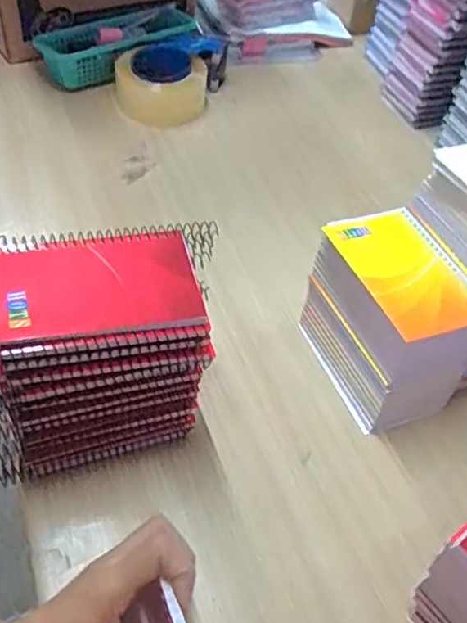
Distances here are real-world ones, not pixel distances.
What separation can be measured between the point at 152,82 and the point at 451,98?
0.395 metres

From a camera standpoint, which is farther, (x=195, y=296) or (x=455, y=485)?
(x=455, y=485)

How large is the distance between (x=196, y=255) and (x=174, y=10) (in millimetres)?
639

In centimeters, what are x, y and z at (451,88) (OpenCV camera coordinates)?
(28.3, -29.1, 82.1)

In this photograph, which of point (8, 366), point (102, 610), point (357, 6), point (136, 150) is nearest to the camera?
point (102, 610)

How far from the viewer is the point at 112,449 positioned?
465 millimetres

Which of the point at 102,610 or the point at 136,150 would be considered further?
the point at 136,150

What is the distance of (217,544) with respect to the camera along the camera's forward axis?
0.440 m

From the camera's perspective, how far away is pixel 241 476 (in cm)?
47.8

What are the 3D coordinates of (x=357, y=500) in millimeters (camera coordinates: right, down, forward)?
(100, 153, 487)

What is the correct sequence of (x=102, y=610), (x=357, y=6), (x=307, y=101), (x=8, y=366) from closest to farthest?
(x=102, y=610), (x=8, y=366), (x=307, y=101), (x=357, y=6)

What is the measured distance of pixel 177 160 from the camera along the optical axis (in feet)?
2.561

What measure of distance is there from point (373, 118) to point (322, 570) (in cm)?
62.2

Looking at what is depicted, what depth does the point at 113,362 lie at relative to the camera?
0.382m

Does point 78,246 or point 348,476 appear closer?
point 78,246

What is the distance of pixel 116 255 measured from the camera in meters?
0.412

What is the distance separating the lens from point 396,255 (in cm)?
50.6

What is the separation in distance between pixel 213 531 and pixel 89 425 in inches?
4.82

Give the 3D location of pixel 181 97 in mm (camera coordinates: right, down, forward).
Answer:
(-70, -283, 815)

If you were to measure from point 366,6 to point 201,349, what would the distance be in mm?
885

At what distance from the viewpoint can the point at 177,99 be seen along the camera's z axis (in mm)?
812

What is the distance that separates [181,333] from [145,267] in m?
0.059

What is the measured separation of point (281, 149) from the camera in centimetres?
83.2
